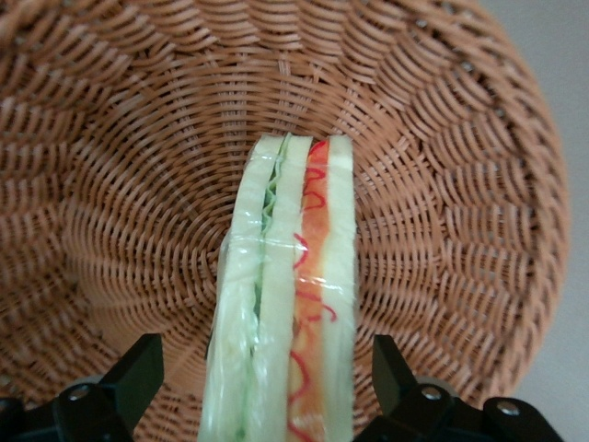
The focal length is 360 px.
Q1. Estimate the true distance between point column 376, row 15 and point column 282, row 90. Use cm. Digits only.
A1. 5

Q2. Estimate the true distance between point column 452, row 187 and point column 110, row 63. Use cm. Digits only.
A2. 17

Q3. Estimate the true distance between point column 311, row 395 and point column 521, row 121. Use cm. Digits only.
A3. 13

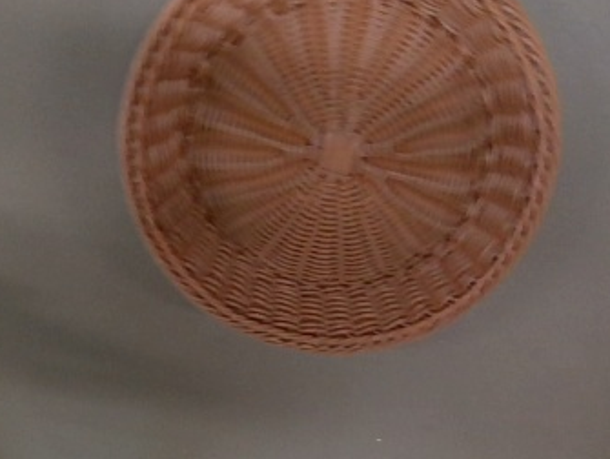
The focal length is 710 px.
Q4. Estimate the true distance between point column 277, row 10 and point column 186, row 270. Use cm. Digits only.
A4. 19

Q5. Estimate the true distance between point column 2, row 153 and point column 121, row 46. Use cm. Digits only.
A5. 13

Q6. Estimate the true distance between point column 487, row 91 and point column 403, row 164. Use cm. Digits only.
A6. 8

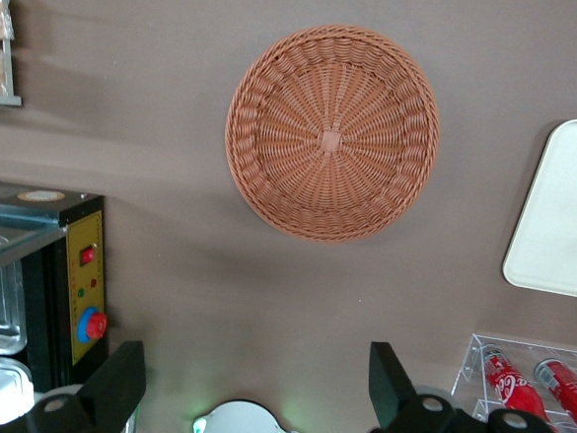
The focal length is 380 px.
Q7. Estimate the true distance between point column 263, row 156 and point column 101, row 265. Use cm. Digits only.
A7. 33

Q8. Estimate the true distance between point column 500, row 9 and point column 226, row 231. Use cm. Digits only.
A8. 51

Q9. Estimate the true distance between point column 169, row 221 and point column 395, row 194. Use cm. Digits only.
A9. 36

